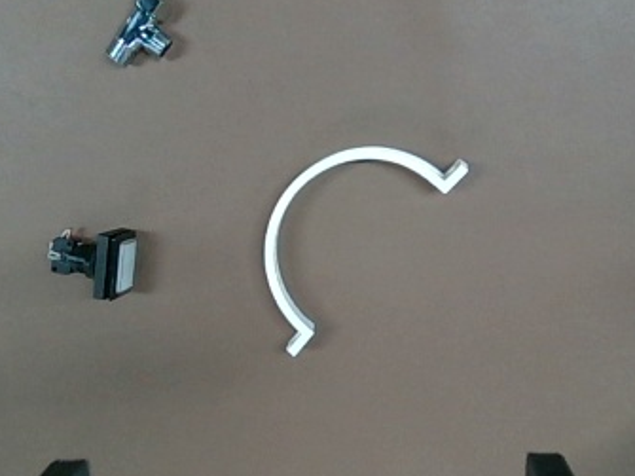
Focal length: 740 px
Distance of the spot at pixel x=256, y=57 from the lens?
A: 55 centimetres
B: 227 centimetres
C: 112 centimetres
A

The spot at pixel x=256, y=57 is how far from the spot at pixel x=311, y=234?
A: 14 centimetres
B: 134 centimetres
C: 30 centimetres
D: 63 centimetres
A

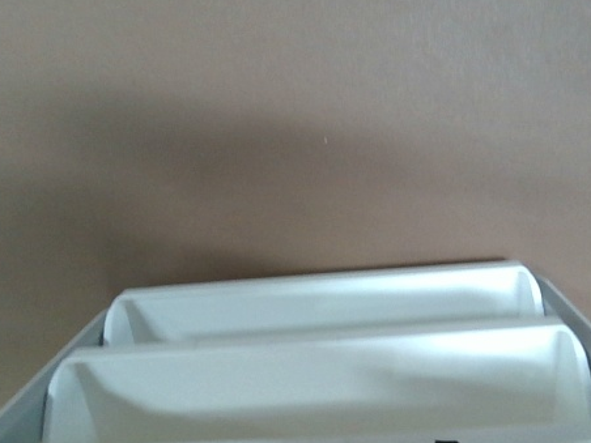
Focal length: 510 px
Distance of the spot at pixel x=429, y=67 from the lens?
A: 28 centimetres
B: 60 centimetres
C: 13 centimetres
A

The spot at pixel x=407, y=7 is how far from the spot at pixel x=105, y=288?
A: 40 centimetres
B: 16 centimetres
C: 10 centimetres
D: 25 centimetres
D

